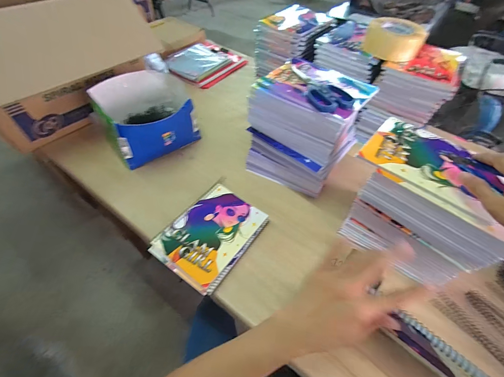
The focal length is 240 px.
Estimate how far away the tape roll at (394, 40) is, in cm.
59.7
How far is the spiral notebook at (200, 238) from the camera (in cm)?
49.8
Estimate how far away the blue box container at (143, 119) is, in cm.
64.4
